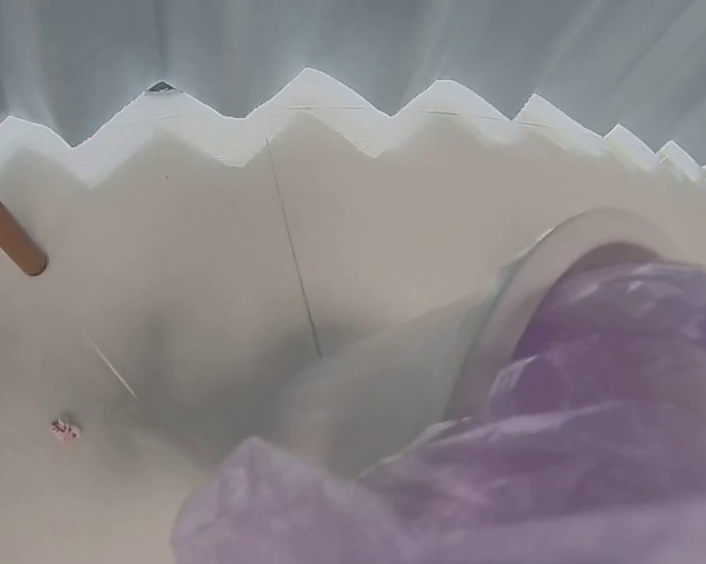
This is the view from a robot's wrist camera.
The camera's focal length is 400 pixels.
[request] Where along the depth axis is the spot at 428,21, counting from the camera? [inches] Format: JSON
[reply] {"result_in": 17.1}
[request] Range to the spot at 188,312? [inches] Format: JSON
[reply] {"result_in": 15.3}
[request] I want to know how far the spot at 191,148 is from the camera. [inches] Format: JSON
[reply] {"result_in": 20.0}
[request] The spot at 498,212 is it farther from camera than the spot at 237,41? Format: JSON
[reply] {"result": true}
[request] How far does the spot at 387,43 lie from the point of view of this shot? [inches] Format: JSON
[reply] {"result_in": 19.0}
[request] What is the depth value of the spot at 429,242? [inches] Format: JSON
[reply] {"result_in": 19.4}
